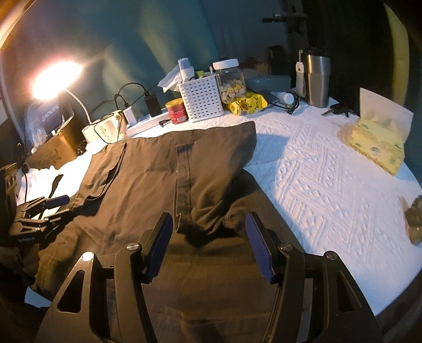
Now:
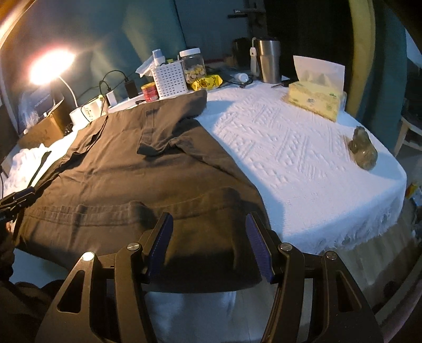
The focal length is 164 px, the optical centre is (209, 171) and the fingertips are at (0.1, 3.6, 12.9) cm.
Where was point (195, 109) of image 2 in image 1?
[247, 156]
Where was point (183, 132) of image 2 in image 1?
[236, 196]
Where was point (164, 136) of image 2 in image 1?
[210, 201]
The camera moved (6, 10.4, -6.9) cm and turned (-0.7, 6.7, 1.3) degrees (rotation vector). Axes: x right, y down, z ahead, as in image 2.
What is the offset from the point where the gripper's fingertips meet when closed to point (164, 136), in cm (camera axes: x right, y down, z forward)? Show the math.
Same point in image 1: (210, 201)
Lens distortion: small
Without the rotation = (210, 201) rotated by (0.7, -6.7, -1.3) degrees = (191, 199)
Shift in y = 199 - 136 = 63 px
Pixels from centre = 199 - 171 = 28 px
Depth = (focal length * move down - pixels from centre * move ahead) / shift = (164 * 10.4 - 28 * (-6.9)) / 63 = (1705.6 - (-193.2)) / 63 = 1898.8 / 63 = 30.1 cm
Right of the camera: about -8.7 cm
Down from the camera: about -6.8 cm
Offset = (right, down, depth) - fingertips = (-8.7, -6.8, 30.1) - (0.1, 3.6, 12.9) = (-8.8, -10.4, 17.2) cm
Would the fingertips close on that exact spot? no
